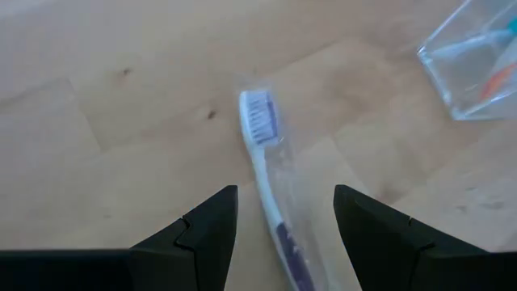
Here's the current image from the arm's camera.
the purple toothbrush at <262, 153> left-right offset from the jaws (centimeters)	left: 0.9
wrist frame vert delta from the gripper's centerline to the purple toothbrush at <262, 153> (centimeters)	up: 1.0
